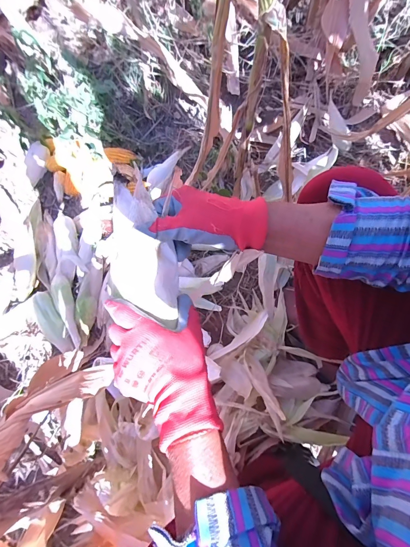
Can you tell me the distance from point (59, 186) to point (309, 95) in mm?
816

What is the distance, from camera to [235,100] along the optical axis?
3.128 feet

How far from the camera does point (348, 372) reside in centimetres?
42.9

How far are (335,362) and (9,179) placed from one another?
1.183m

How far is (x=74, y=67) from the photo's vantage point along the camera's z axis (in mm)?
1013

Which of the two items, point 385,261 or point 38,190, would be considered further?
point 38,190

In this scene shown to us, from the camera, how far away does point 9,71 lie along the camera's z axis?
119.8 centimetres

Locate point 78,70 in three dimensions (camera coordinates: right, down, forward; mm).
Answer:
(-422, -678, 989)

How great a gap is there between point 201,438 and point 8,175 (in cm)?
118.1

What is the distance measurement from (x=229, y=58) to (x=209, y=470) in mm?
1015

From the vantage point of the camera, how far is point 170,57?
2.958ft

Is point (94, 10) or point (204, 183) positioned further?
point (94, 10)

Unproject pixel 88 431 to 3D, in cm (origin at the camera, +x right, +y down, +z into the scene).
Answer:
(-25.4, 34.5, 64.4)

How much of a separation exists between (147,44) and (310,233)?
3.013 feet

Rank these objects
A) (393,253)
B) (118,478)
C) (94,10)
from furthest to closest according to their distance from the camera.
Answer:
(94,10), (118,478), (393,253)

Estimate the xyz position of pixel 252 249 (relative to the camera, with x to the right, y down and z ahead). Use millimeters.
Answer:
(55, -27, 338)

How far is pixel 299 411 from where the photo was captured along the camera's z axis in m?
0.604

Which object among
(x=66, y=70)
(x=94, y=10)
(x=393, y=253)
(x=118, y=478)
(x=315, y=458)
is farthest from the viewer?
(x=66, y=70)

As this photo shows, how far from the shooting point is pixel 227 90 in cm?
93.4

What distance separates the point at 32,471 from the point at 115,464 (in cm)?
30.3

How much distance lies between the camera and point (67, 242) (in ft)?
2.697

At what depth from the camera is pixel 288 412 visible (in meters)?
0.594

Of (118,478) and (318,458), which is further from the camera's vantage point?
(318,458)
